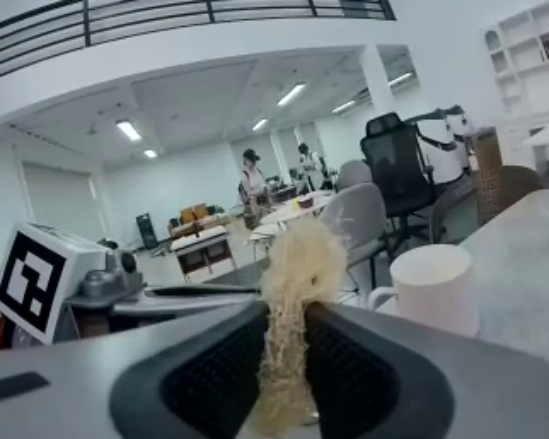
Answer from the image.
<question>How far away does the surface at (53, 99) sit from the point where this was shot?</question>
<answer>1.97m.</answer>
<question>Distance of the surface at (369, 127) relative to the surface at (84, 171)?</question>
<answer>5.97m.</answer>
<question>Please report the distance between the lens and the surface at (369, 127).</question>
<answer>2.15m.</answer>
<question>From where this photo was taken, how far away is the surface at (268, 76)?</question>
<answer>3.61m.</answer>
